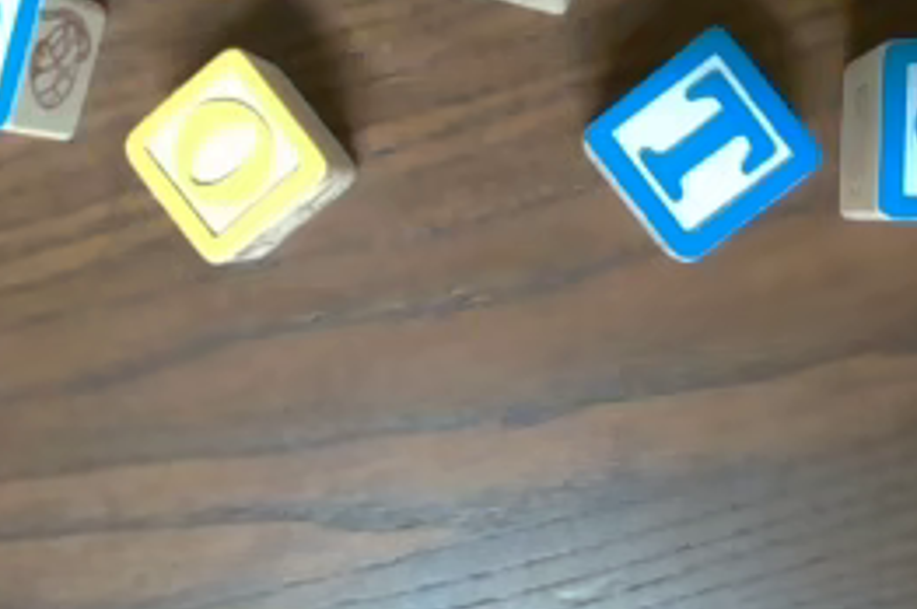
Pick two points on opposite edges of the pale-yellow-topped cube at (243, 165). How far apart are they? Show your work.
Real size: about 3.3 cm
Edge pixels: (181, 90), (294, 228)
Size in the image = sqrt((294 - 181)^2 + (228 - 90)^2) = 178 px
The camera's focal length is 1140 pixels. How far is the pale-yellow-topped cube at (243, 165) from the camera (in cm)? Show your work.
Distance = focal length * real size / size in the image = 1140 * 3.3 / 178 = 21.1 cm
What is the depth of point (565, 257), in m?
0.23
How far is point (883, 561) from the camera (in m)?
0.23
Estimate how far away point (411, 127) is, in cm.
23.4
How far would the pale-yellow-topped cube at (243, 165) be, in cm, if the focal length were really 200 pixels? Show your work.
Distance = focal length * real size / size in the image = 200 * 3.3 / 178 = 3.7 cm
